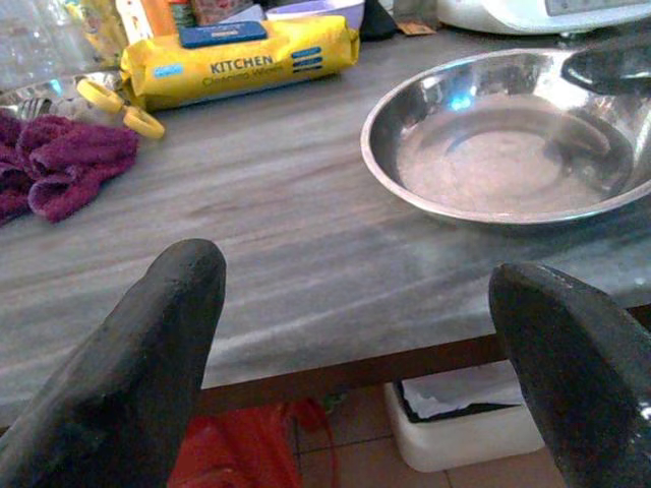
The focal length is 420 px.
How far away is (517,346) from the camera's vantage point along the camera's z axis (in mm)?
89

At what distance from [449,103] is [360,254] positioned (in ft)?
0.482

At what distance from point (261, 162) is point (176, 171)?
61mm

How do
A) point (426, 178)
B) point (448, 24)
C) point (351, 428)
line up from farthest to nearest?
point (351, 428)
point (448, 24)
point (426, 178)

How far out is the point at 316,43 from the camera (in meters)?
0.405

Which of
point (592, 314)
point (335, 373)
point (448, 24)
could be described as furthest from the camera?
point (448, 24)

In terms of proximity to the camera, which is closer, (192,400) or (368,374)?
(192,400)

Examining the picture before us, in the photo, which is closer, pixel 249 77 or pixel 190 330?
pixel 190 330

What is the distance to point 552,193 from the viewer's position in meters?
0.209

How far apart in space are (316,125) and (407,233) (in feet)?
0.498

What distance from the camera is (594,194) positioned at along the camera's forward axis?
0.202m

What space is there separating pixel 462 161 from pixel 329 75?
23.7 centimetres

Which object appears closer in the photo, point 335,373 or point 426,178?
point 335,373

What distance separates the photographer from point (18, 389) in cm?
15.6

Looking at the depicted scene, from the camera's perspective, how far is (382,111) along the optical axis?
256 millimetres

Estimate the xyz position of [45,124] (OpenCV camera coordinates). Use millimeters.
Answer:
(-199, -82, 288)

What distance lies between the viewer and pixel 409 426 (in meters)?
0.676

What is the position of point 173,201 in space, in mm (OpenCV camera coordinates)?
(-94, -24, 251)

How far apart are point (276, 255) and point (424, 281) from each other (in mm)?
70

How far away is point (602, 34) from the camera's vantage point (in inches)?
18.08

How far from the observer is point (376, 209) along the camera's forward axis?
216 mm

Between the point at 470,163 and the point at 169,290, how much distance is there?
20.7cm

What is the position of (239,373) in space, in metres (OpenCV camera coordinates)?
(-0.033, 0.049, 0.152)
